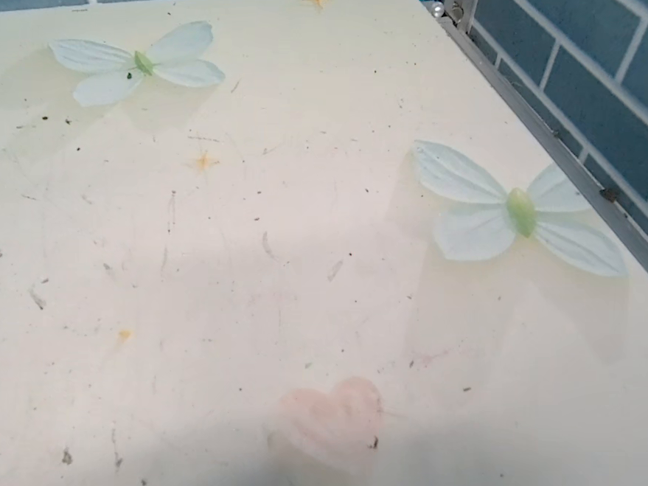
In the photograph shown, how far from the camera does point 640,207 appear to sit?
0.310m

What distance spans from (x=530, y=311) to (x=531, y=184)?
0.262 ft

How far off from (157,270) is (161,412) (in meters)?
0.064

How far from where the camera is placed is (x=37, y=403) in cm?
17.2

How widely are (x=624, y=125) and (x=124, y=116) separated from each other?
299mm

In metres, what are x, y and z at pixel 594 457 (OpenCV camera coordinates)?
(0.093, 0.070, 0.170)

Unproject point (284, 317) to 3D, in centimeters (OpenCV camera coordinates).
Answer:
(-1.6, 2.9, 20.2)

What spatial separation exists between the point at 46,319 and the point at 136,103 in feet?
0.484

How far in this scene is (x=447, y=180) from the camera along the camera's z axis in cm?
26.5

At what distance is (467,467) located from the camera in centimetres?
16.6

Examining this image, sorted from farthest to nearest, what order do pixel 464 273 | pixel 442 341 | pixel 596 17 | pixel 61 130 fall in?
1. pixel 596 17
2. pixel 61 130
3. pixel 464 273
4. pixel 442 341

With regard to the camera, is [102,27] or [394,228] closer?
[394,228]

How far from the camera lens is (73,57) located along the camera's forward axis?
12.87 inches

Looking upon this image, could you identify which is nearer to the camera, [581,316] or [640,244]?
[581,316]

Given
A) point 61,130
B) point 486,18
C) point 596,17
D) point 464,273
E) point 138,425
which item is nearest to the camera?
point 138,425

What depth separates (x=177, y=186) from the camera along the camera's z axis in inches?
9.90

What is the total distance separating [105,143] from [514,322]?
0.223 m

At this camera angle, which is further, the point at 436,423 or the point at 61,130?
the point at 61,130

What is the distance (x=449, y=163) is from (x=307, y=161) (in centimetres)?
7.7

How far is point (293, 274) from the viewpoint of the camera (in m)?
0.218

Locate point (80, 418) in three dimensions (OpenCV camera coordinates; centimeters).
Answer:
(-8.5, 5.8, 16.9)

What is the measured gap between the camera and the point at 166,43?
1.130 feet

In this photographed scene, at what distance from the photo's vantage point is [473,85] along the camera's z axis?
0.327 meters
